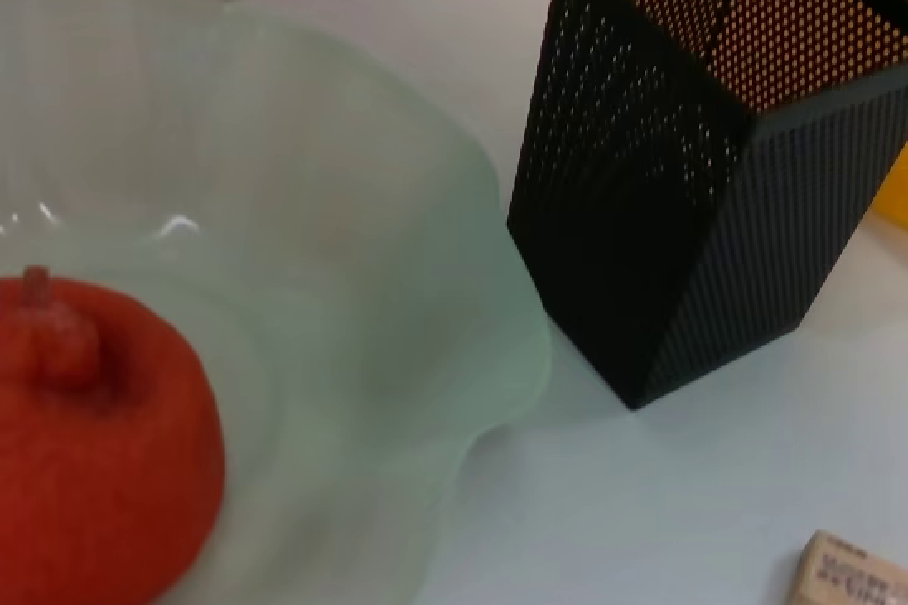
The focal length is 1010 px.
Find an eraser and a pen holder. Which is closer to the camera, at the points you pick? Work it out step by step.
Eraser: at (864, 597), depth ≈ 25.2 cm
Pen holder: at (711, 163), depth ≈ 22.7 cm
Compare the depths: 22.7 < 25.2
Answer: pen holder
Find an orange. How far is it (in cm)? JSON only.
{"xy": [91, 459], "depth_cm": 19.9}
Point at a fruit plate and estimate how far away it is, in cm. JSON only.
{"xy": [415, 362], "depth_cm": 26.4}
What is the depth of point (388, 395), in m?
0.267
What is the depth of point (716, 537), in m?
0.271
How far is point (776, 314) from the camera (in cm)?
30.4
